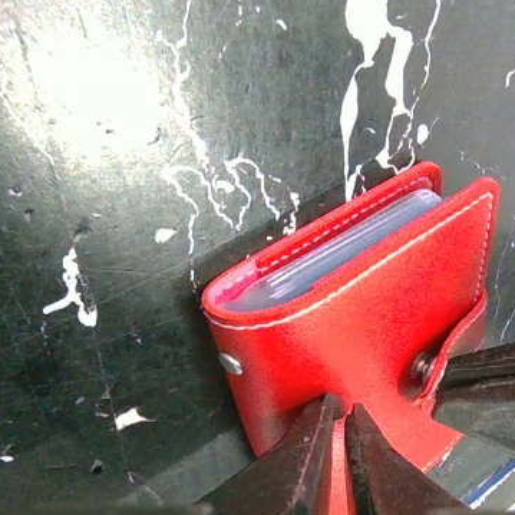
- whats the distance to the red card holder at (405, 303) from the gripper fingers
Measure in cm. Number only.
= 3
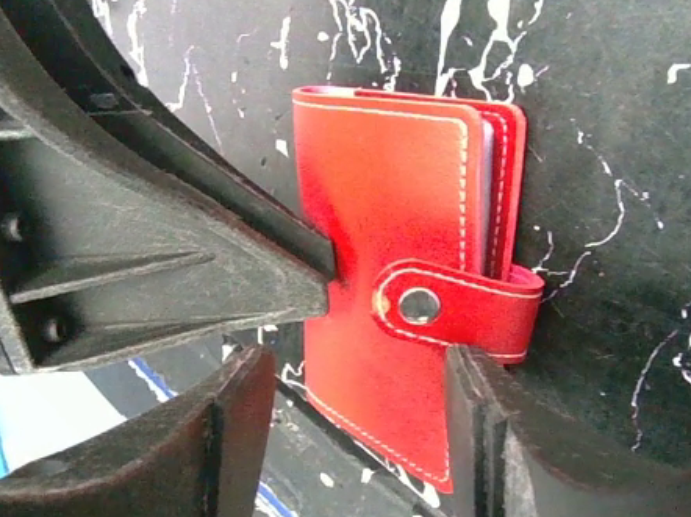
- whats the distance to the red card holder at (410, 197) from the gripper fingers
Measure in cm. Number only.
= 4
